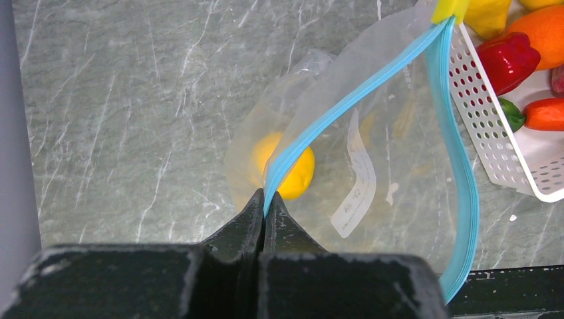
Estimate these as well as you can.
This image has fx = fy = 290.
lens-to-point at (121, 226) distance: 40.6 cm
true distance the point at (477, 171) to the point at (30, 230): 63.9 cm
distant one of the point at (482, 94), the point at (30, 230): the point at (30, 230)
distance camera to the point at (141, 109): 39.7 cm
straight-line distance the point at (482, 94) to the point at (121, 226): 49.6 cm
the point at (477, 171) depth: 39.9 cm
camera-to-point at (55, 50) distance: 39.4 cm
